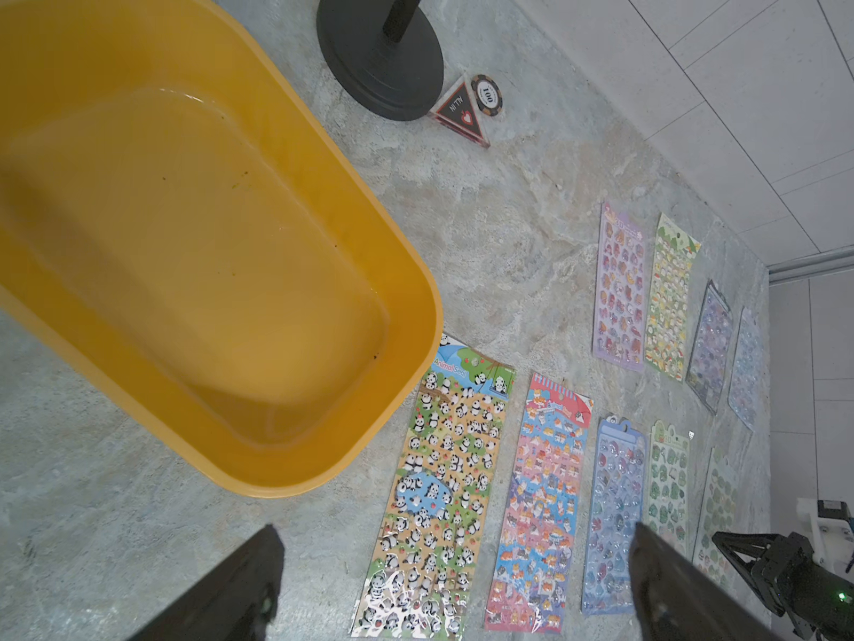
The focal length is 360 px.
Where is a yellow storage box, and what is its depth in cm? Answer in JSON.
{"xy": [419, 311], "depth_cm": 26.0}
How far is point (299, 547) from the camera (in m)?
0.238
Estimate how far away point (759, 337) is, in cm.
65.1
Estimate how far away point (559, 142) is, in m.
0.418
